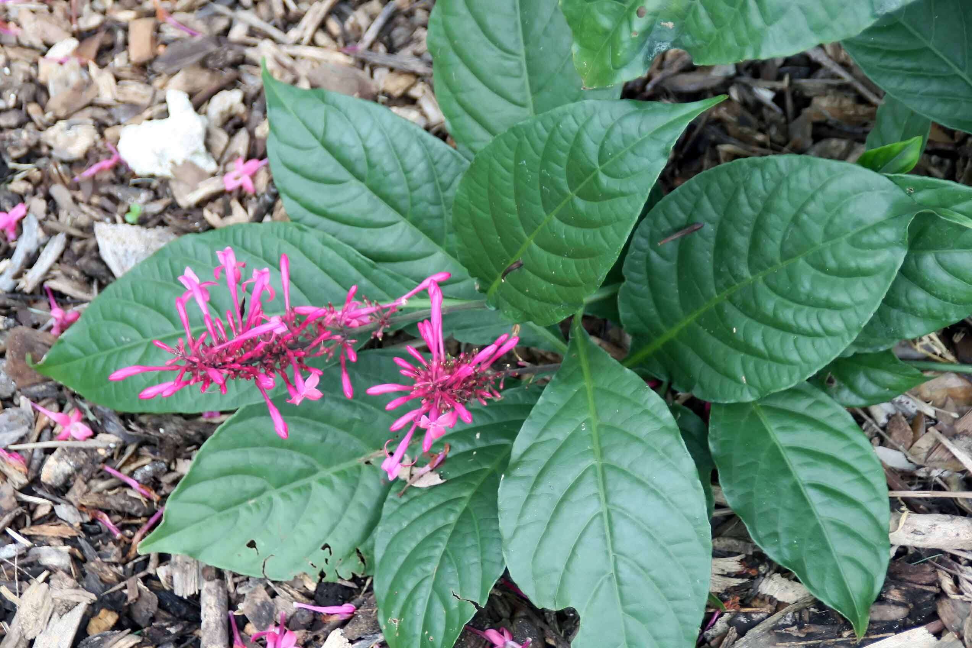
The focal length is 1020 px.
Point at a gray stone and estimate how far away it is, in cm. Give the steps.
Pixel: (128, 244)
Opposite edges: (98, 248), (175, 238)
Size in the image = √((175 - 98)² + (248 - 238)²) = 78 px
Real size ≈ 3.6 cm
Depth = focal length × real size / size in the image = 1020 × 3.6 / 78 = 47.1 cm
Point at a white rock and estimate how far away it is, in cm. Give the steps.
Pixel: (167, 140)
Opposite edges: (122, 158), (205, 125)
Size in the image = √((205 - 122)² + (158 - 125)²) = 89 px
Real size ≈ 4.3 cm
Depth = focal length × real size / size in the image = 1020 × 4.3 / 89 = 49.3 cm
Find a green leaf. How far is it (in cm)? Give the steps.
Pixel: (156, 314)
Opposite edges: (43, 372), (352, 250)
Size in the image = √((352 - 43)² + (372 - 250)²) = 332 px
Real size ≈ 12.9 cm
Depth = focal length × real size / size in the image = 1020 × 12.9 / 332 = 39.6 cm
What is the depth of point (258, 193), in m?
0.483
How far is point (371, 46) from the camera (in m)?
0.496
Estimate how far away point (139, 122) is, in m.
0.496
